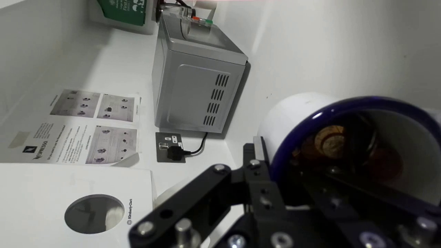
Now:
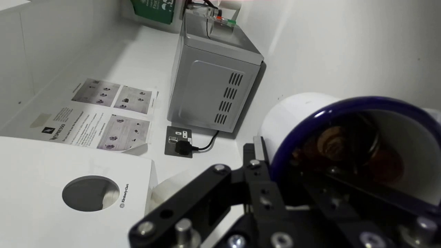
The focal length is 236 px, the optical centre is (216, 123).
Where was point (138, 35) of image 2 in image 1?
[111, 39]
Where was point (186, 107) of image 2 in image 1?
[174, 112]
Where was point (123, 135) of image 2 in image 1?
[112, 146]
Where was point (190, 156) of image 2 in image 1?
[183, 161]
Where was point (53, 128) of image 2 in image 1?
[35, 147]
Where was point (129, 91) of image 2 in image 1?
[110, 100]
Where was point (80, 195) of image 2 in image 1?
[82, 216]
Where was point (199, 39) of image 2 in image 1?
[183, 42]
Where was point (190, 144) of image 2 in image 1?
[181, 149]
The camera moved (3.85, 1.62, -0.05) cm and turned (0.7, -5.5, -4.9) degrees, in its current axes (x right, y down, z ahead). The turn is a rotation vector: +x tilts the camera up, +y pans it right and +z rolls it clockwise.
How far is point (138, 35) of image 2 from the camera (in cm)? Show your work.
Same point in image 1: (111, 39)
Lens distortion: small
With the camera's turn undone = (111, 39) rotated by (-0.7, 5.5, 4.9) degrees = (144, 38)
Shift in x = 144 - 138 = 6 px, too small to triangulate
Estimated depth: about 147.7 cm
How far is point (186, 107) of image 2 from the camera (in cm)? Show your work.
Same point in image 1: (174, 112)
Lens distortion: small
With the camera's turn undone = (174, 112) rotated by (-0.7, 5.5, 4.9) degrees = (198, 112)
Shift in x = 198 - 186 = 12 px
Pixels from centre = 198 - 216 = -18 px
Depth = (focal length * move right - pixels from centre * move ahead) / shift = (236 * 3.85 - (-18) * (-0.05)) / 12 = (908.6 - 0.9) / 12 = 907.7 / 12 = 75.6 cm
